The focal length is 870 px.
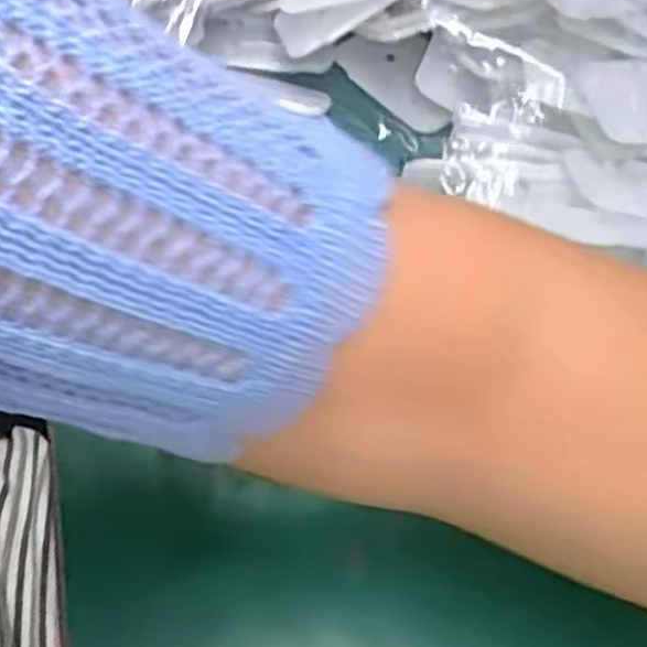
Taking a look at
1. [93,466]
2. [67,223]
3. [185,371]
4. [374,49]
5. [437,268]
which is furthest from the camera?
[374,49]

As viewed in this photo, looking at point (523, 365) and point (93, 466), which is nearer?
point (523, 365)

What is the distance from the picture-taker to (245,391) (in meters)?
0.17

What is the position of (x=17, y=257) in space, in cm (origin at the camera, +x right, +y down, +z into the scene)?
(-4.9, -1.1, 13.8)

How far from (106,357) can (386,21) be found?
10.73 inches

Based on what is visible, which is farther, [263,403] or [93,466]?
[93,466]

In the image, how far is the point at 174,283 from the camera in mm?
149

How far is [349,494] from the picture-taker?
0.22m

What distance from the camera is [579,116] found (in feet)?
1.12

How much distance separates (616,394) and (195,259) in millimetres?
94

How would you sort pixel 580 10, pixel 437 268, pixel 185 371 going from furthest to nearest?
pixel 580 10, pixel 437 268, pixel 185 371

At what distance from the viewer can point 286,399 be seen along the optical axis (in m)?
0.18

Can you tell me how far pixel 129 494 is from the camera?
0.31 meters

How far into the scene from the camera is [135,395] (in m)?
0.17

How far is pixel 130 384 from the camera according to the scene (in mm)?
162

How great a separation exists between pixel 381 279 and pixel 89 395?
0.06 meters

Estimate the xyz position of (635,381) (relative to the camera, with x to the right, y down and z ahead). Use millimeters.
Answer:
(65, 12, 185)

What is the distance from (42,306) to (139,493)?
18.1 cm

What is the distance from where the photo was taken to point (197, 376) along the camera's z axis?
16.3cm

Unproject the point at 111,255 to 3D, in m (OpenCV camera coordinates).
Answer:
(-0.035, -0.011, 0.143)

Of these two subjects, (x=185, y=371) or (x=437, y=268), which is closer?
(x=185, y=371)

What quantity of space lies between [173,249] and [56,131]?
1.09 inches

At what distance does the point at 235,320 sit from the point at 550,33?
264 millimetres
